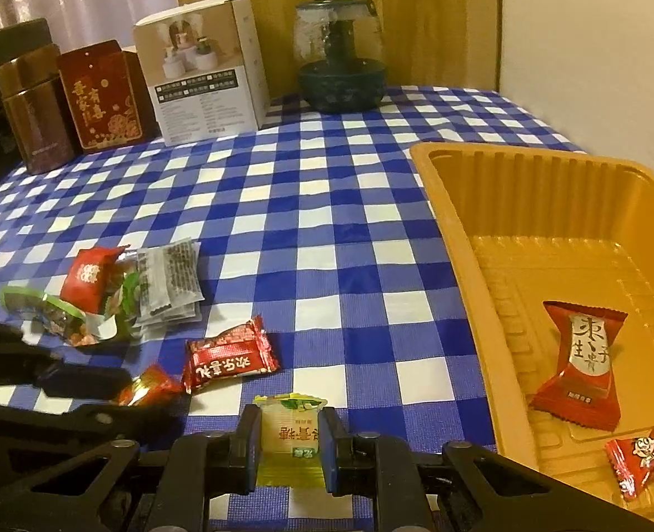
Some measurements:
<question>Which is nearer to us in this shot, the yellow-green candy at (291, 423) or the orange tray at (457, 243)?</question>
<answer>The yellow-green candy is in front.</answer>
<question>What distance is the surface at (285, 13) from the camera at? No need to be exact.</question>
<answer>Estimated at 0.56 m.</answer>
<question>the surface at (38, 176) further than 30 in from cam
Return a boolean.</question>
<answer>false</answer>
